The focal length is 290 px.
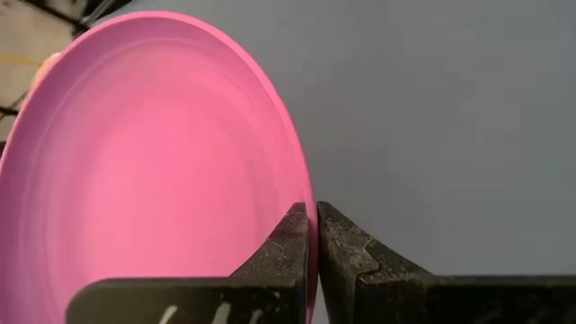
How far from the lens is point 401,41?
224 millimetres

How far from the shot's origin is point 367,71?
0.235 meters

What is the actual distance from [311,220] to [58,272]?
0.556ft

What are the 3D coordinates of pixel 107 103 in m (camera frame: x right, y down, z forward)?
(-0.102, -0.034, 0.161)

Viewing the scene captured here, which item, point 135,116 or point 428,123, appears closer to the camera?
point 135,116

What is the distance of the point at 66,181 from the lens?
0.562ft

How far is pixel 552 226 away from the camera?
162 mm

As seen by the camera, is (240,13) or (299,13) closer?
(299,13)

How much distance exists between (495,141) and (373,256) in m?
0.166

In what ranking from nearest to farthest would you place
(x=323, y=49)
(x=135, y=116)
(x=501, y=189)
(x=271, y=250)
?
(x=271, y=250)
(x=135, y=116)
(x=501, y=189)
(x=323, y=49)

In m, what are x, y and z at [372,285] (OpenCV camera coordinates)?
(0.015, 0.022, 0.053)

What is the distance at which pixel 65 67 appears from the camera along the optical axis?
0.513 feet

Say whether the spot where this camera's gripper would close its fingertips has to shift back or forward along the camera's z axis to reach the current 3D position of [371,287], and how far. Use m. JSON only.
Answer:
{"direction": "back", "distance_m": 0.056}

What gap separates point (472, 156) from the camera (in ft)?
0.615

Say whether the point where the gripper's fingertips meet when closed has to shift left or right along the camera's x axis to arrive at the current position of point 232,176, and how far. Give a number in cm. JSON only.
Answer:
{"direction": "left", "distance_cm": 3.6}

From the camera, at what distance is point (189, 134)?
0.142m

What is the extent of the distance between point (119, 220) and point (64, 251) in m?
0.045

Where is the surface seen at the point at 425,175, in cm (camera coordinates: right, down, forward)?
(9.3, 0.7, 20.0)

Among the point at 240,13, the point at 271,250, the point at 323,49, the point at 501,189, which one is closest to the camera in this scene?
the point at 271,250

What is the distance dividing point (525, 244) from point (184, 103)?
204 mm

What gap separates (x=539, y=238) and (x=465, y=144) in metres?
0.067

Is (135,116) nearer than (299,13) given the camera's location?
Yes

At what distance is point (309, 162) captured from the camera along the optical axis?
9.80 inches

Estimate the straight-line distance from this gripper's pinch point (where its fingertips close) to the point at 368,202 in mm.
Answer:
118

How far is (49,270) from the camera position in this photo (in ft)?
0.554

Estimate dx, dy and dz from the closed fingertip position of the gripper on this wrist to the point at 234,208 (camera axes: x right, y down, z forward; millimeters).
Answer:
(-36, 1, 23)

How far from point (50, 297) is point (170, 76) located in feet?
0.476
